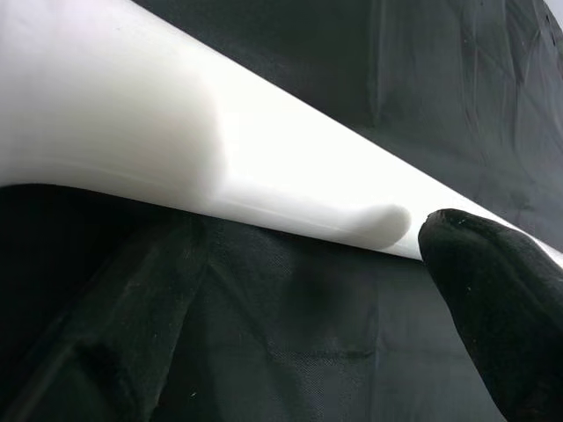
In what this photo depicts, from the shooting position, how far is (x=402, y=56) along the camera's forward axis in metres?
0.17

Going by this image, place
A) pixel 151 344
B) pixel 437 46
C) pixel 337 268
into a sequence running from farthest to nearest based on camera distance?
pixel 437 46 → pixel 337 268 → pixel 151 344

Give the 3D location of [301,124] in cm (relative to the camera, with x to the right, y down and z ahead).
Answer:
(0.4, -2.0, 8.7)

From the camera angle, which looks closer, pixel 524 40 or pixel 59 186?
pixel 59 186

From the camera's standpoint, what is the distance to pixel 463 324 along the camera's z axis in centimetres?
7.6

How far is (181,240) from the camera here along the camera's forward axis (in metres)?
0.08

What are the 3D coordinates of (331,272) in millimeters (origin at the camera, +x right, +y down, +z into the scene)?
(16, 22, 125)

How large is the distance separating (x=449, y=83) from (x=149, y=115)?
0.649 ft

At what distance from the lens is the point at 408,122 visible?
0.17 metres

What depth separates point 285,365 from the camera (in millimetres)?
108

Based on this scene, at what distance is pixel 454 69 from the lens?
0.731ft

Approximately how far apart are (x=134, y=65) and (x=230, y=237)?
0.173 ft

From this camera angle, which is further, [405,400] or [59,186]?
[405,400]

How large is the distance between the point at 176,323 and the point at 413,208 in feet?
0.27

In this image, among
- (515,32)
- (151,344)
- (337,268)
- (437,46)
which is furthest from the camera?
(515,32)

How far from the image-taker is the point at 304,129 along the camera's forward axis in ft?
0.29

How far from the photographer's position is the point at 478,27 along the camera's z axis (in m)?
0.29

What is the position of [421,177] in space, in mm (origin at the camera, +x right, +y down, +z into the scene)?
(46, -11, 122)

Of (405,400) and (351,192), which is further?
(405,400)

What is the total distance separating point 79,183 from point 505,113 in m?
0.31

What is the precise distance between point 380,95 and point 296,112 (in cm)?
8.2

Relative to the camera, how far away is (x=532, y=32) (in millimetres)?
436

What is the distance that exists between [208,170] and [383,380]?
105mm
